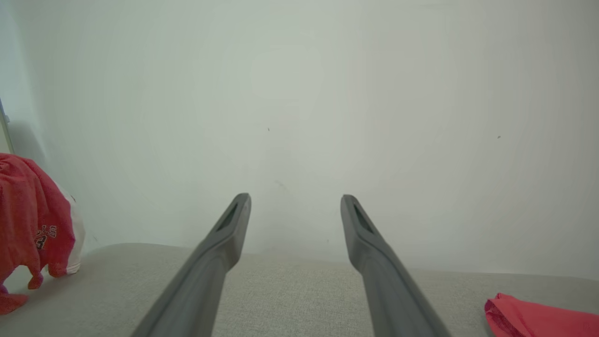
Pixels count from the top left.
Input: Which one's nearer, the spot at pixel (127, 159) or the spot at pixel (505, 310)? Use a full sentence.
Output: Of the spot at pixel (127, 159) and the spot at pixel (505, 310), the one in front from the camera's view is the spot at pixel (505, 310).
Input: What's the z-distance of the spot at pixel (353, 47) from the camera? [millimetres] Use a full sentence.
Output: The distance from the camera to the spot at pixel (353, 47) comes out to 545 mm.
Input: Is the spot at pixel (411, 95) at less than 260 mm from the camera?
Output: no
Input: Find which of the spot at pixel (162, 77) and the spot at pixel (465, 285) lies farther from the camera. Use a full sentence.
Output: In terms of distance to the camera, between the spot at pixel (162, 77) and the spot at pixel (465, 285) the larger belongs to the spot at pixel (162, 77).
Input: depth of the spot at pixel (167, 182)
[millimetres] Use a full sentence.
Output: In this image, the depth of the spot at pixel (167, 182) is roughly 786 mm.
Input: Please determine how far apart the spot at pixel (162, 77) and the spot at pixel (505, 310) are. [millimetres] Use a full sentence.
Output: The estimated distance from the spot at pixel (505, 310) to the spot at pixel (162, 77) is 898 mm.
